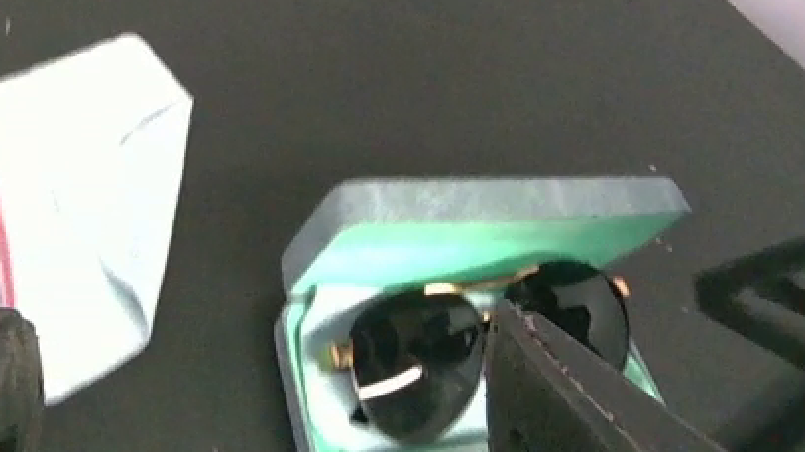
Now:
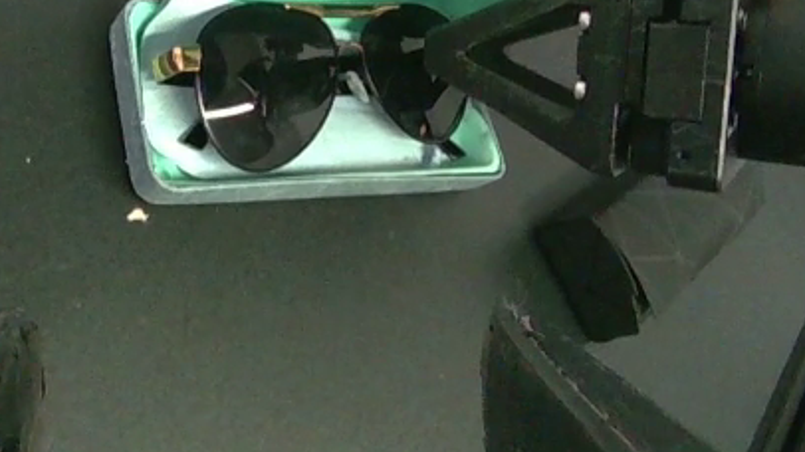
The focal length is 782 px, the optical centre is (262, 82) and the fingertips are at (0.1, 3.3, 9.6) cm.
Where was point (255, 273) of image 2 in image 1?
out of view
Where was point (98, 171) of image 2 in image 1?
out of view
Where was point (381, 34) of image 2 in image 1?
[528, 292]
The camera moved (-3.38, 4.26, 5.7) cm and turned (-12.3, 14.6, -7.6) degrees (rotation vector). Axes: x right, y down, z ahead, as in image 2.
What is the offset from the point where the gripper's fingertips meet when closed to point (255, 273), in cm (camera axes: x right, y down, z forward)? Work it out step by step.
Match in image 1: out of view, so can't triangulate
Estimated depth ≈ 25.0 cm
Right of the camera = (x − centre x) × depth ÷ focal length = (255 − 262) × 25.0 ÷ 782 = -0.2 cm
Down from the camera = (y − centre y) × depth ÷ focal length = (273 − 82) × 25.0 ÷ 782 = 6.1 cm
Offset = (right, down, depth) − fingertips = (-0.2, 6.1, 25.0) − (0.1, 3.3, 9.6) = (-0.3, 2.8, 15.4) cm
Between the fingers? no
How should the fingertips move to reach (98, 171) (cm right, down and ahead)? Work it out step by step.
Match in image 1: out of view, so can't triangulate
Estimated depth ≈ 23.5 cm
Right of the camera = (x − centre x) × depth ÷ focal length = (98 − 262) × 23.5 ÷ 782 = -4.9 cm
Down from the camera = (y − centre y) × depth ÷ focal length = (171 − 82) × 23.5 ÷ 782 = 2.7 cm
Offset = (right, down, depth) − fingertips = (-4.9, 2.7, 23.5) − (0.1, 3.3, 9.6) = (-5.0, -0.6, 13.9) cm
Between the fingers? no
